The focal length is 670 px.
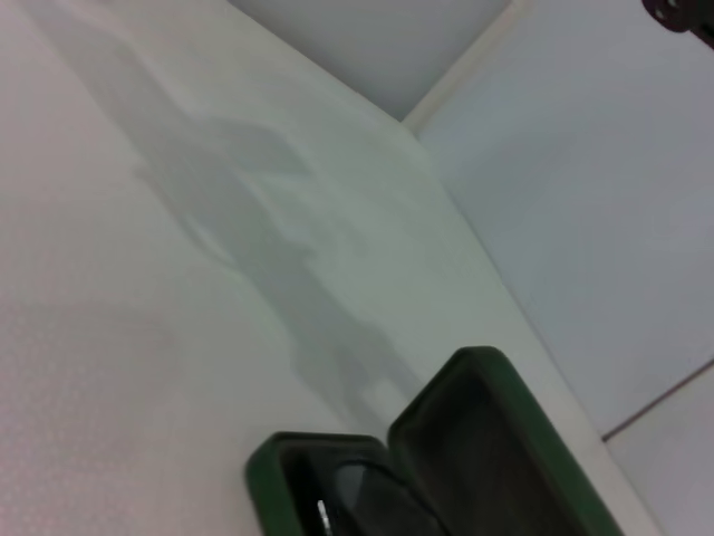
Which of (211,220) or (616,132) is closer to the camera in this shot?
(211,220)

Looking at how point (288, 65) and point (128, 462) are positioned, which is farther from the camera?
point (288, 65)

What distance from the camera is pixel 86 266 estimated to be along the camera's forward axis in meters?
0.224

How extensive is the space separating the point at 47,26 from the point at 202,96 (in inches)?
3.52

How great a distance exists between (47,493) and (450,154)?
0.519 meters

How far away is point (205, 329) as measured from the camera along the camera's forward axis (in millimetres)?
246

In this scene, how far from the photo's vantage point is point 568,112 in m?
0.557

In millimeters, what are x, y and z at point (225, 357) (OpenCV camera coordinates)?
(-50, 32, 244)

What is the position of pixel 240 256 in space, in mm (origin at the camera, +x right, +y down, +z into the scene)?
(-54, -6, 293)

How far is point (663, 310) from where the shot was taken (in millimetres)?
468

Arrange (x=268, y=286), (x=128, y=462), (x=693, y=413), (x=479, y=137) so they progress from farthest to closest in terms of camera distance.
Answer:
(x=479, y=137), (x=693, y=413), (x=268, y=286), (x=128, y=462)

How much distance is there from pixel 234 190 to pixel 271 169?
0.176 feet

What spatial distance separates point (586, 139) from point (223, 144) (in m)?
0.313

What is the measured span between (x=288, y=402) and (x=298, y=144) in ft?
0.751

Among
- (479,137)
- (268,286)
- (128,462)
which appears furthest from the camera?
(479,137)

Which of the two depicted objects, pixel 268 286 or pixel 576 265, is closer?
pixel 268 286

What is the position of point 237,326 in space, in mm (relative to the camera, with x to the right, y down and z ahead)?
(-49, 22, 259)

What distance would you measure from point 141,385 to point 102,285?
38 mm

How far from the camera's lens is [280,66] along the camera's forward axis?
20.44 inches

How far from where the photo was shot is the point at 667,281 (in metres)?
0.471

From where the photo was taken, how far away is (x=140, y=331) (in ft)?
0.731

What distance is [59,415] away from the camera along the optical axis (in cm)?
18.3

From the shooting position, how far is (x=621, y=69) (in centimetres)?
53.6
